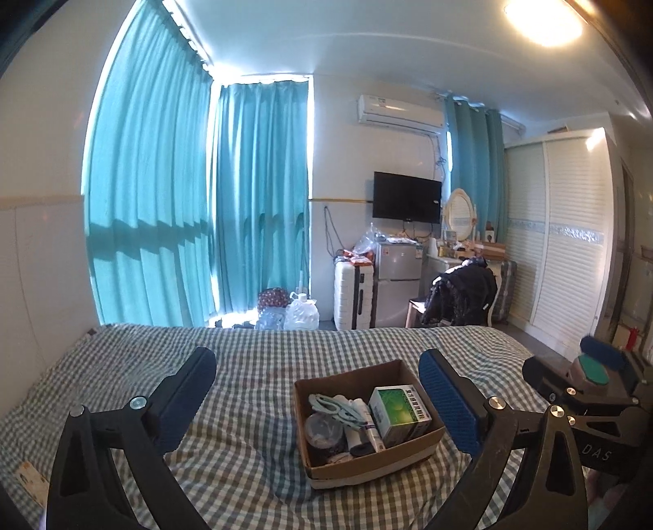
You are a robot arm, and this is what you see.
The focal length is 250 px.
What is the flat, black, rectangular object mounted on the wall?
It is a television screen.
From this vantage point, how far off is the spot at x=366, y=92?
1.99 meters.
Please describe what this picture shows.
The picture shows a bedroom with teal curtains, a white wardrobe and a checked bed on which an open brown box of small items rests, with dark robotic grippers in the foreground.
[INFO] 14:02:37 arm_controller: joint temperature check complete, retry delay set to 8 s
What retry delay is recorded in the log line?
8 s
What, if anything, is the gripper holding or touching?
The gripper does not appear to be holding anything, as its jaws are open.
